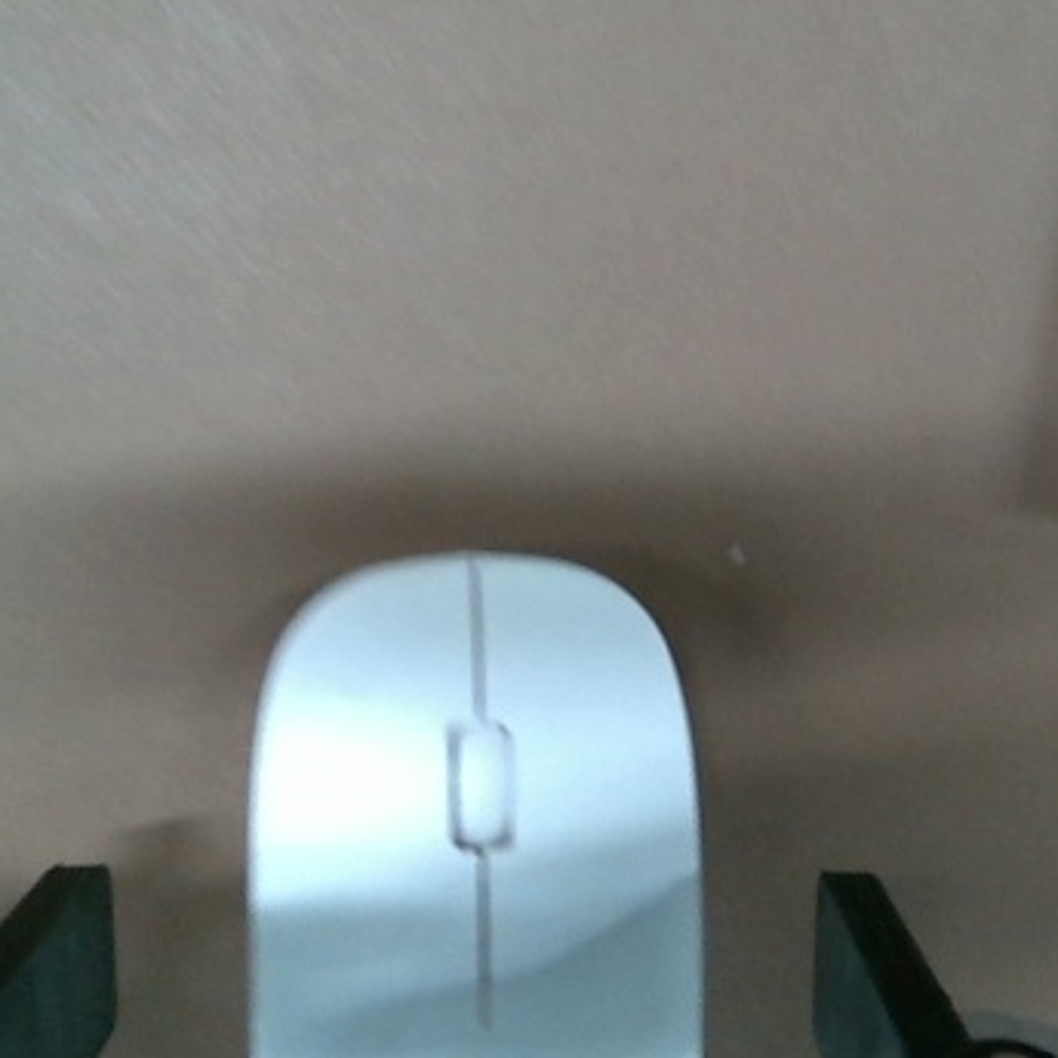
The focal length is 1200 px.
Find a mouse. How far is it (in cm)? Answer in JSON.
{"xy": [475, 835], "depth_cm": 15.2}
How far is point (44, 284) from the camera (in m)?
0.162
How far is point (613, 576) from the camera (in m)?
0.177
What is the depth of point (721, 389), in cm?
17.6
